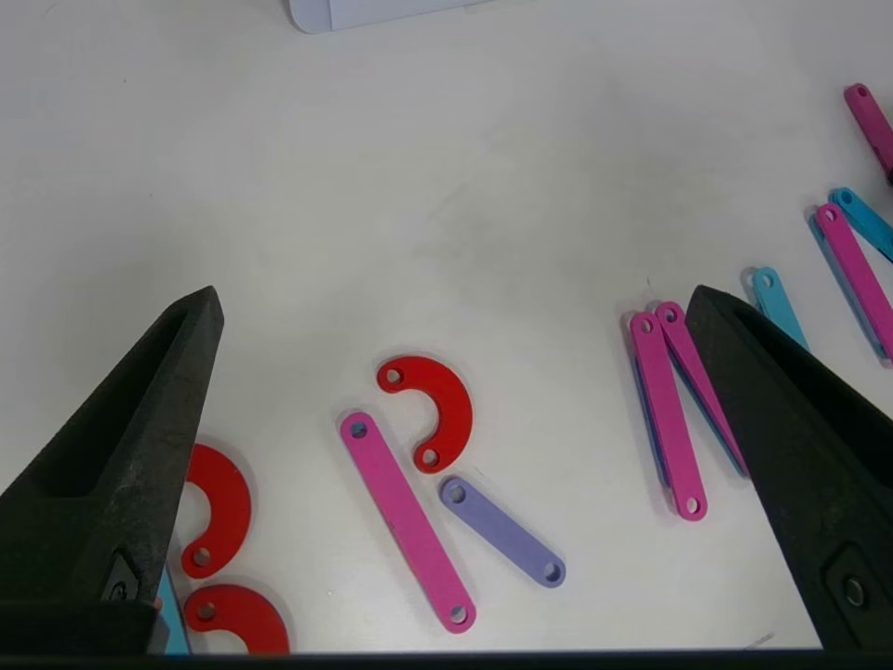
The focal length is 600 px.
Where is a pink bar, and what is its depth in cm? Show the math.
Position in the image: (423, 552)
Edge pixels: (350, 416), (465, 629)
Span in pixels = √((465 − 350)² + (629 − 416)²) = 242 px
Real span ≈ 13.2 cm
Depth = focal length × real span ÷ span in pixels = 600 × 13.2 ÷ 242 = 32.7 cm
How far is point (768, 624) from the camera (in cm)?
36.5
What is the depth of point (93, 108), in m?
0.355
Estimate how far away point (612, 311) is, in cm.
38.9
